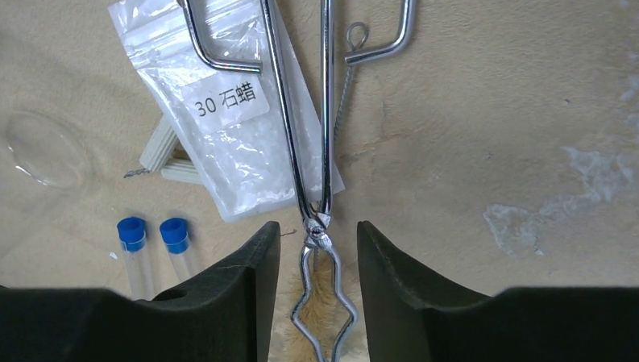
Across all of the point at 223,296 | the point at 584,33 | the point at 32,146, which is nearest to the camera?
the point at 223,296

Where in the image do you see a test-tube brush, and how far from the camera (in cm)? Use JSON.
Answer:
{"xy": [310, 310], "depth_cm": 18.3}

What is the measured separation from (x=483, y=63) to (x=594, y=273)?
0.381 ft

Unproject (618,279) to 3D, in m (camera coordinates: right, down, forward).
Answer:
(0.139, 0.046, 0.159)

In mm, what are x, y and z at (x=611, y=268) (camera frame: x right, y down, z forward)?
(133, 40, 156)

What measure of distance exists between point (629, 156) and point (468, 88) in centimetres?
6.7

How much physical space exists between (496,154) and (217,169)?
114mm

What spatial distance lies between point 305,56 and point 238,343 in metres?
0.101

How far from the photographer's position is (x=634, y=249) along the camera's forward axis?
149mm

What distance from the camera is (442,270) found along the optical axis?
0.175 meters

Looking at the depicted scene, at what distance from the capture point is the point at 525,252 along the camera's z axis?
16.1 cm

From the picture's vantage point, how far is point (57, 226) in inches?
8.37

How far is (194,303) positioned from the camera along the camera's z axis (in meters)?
0.062

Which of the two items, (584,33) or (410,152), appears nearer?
(584,33)

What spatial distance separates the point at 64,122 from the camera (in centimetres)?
17.0

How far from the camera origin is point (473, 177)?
0.479 ft

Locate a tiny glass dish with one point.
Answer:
(46, 149)

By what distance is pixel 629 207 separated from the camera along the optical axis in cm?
14.0
